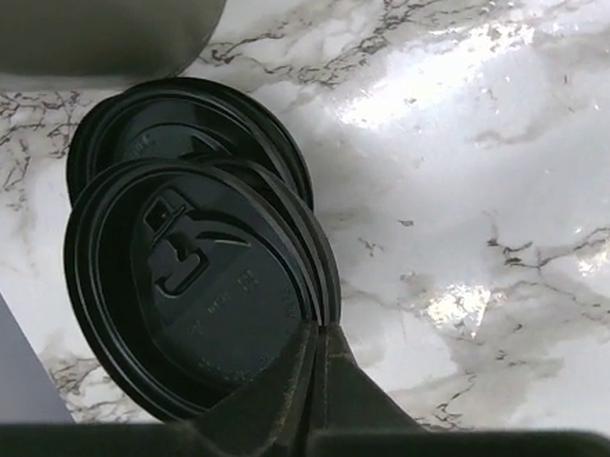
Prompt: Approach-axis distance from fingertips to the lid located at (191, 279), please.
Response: 35 millimetres

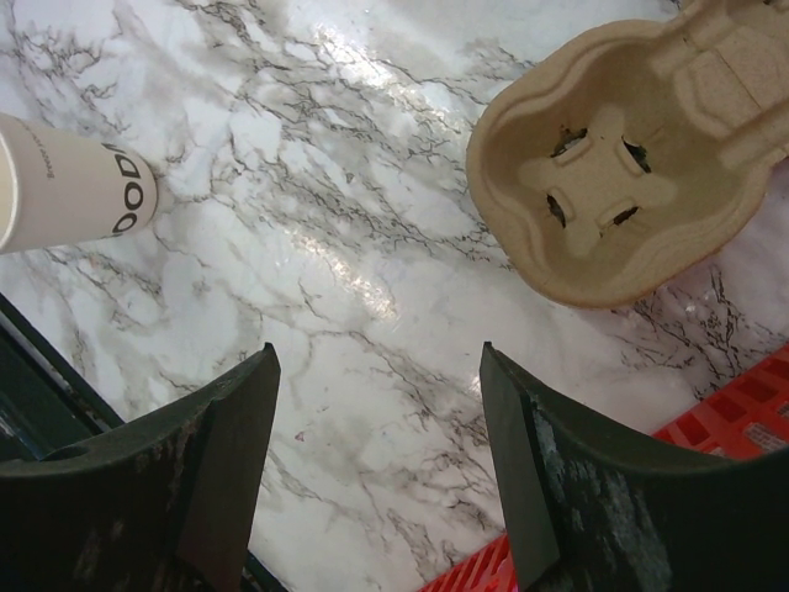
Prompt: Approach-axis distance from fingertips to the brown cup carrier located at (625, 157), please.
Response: 120 millimetres

